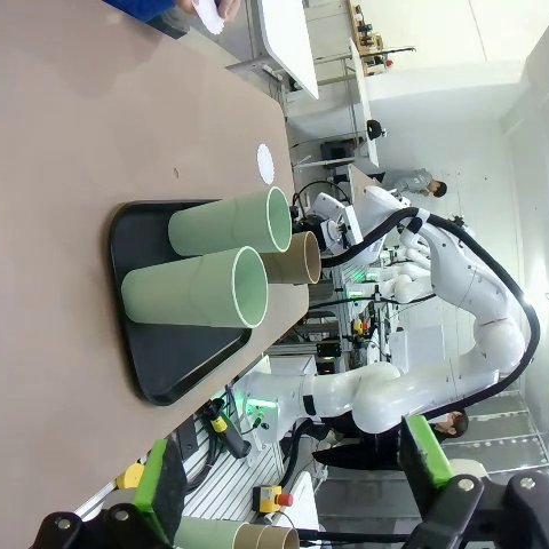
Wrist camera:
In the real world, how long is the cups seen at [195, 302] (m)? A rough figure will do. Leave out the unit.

0.17

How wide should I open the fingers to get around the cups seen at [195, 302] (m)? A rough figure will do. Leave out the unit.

0.08

